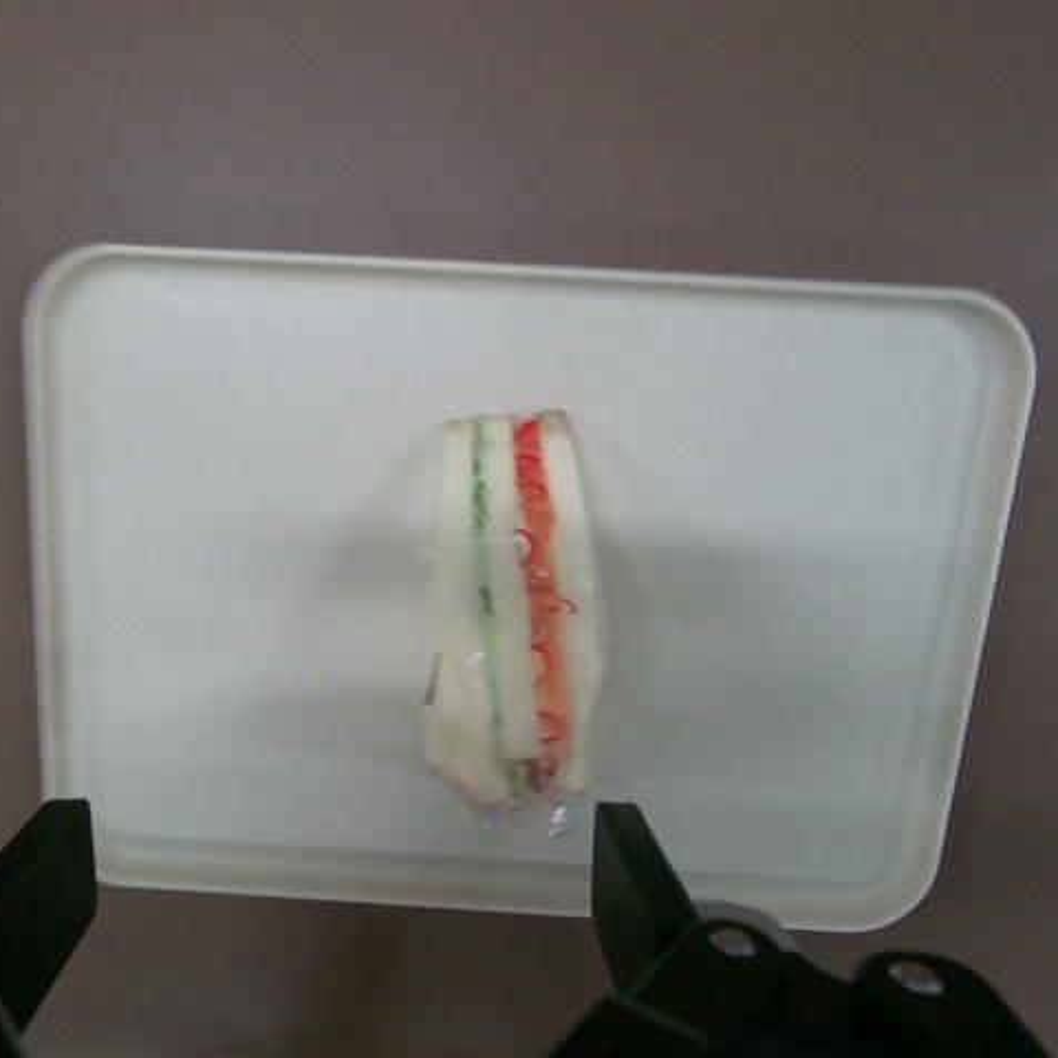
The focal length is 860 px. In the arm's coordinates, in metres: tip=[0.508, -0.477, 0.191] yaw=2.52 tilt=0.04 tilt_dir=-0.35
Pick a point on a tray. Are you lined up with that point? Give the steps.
Tray: at (210, 463)
Where the gripper would land: (398, 588)
Offset right in the picture ≈ -0.072 m
Offset up in the picture ≈ 0.051 m
Picture right, in the arm's axes = (cos(yaw), sin(yaw)) = (cos(2.52), sin(2.52)) = (-0.813, 0.582)
Picture up, in the arm's axes = (-sin(yaw), cos(yaw)) = (-0.582, -0.813)
Move = offset right × picture right + offset up × picture up = -0.072 × (-0.813, 0.582) + 0.051 × (-0.582, -0.813) = (0.029, -0.083) m
Target = tip + move = (0.508, -0.477) + (0.029, -0.083) = (0.537, -0.560) m
Length of the move = √(0.029² + (-0.083)²) = 0.088 m
Lined up (within 0.02 m)? 0.088 ≥ 0.02, so no
